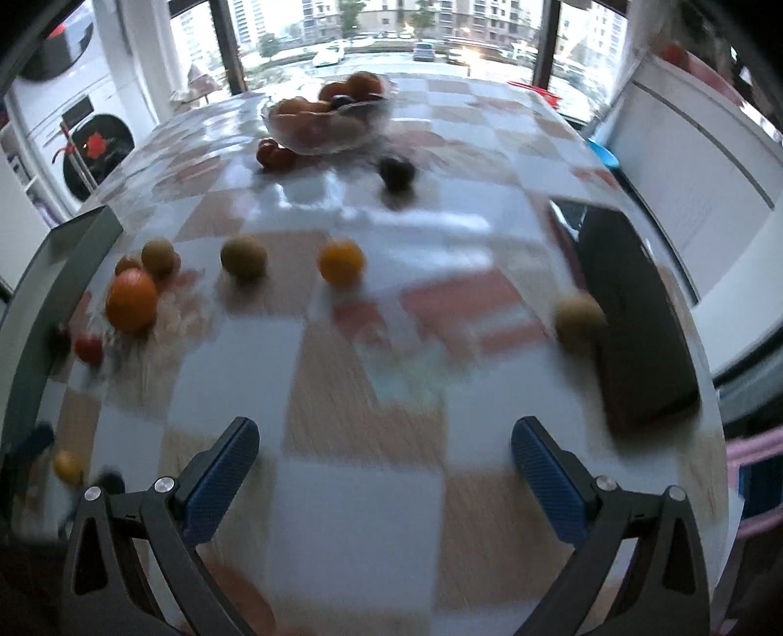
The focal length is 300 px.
Does the small orange fruit near 341,261 or the dark fruit near 398,173 sit farther from the camera?
The dark fruit
Could you tell me whether the small orange fruit near 341,261 would fit into a gap 50 millimeters wide? Return a boolean.
True
What is the direct line distance between the dark fruit near 398,173 and the small orange fruit near 341,261?
85 millimeters
